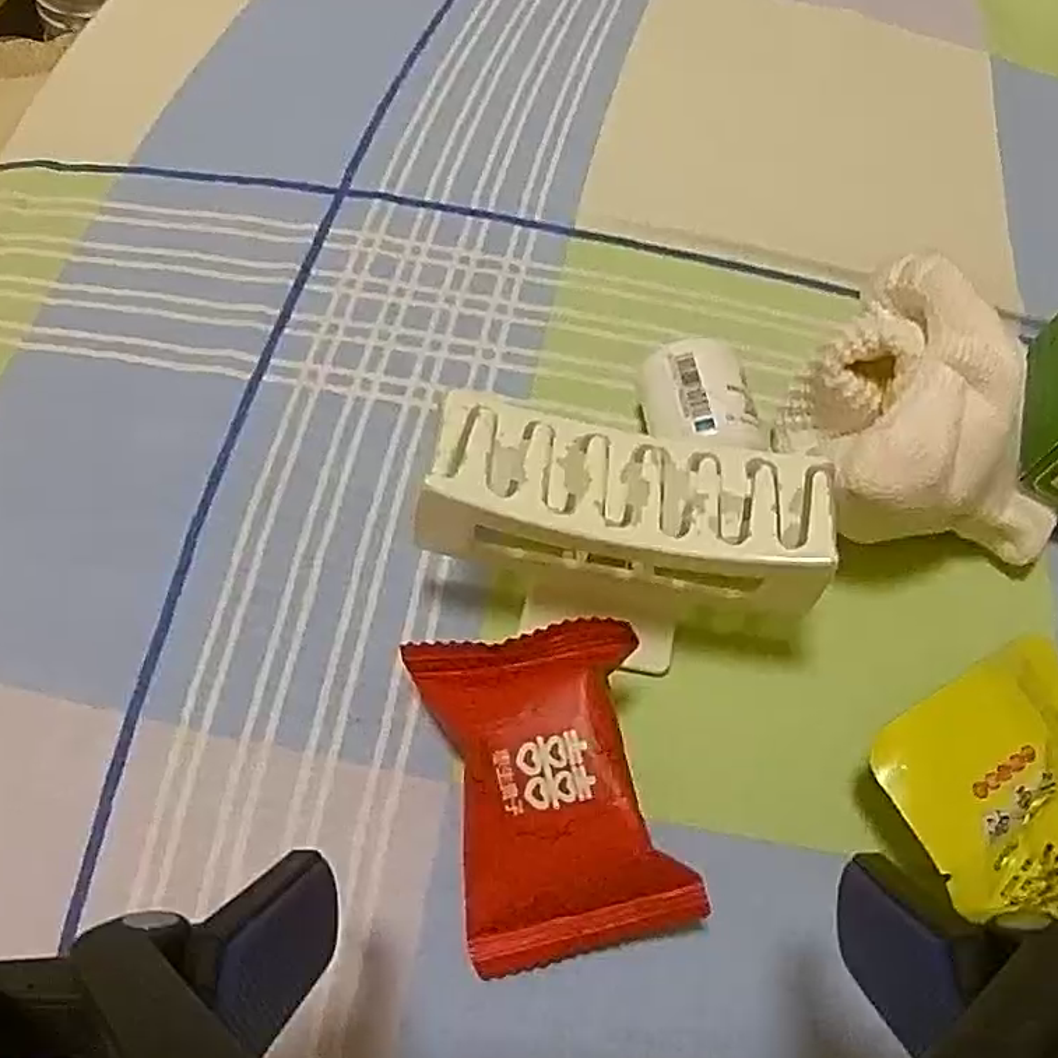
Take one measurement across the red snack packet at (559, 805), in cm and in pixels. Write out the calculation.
Physical size ~ 6.3 cm
Edge pixels: (519, 636), (593, 946)
Size in pixels = sqrt((593 - 519)**2 + (946 - 636)**2) = 319 px
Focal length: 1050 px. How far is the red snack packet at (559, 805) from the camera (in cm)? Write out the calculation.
Distance = focal length * physical size / size in pixels = 1050 * 6.3 / 319 = 20.7 cm
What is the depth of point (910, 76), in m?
0.363
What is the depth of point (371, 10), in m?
0.338
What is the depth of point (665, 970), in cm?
20.7
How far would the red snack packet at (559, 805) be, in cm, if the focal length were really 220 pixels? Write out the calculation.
Distance = focal length * physical size / size in pixels = 220 * 6.3 / 319 = 4.3 cm
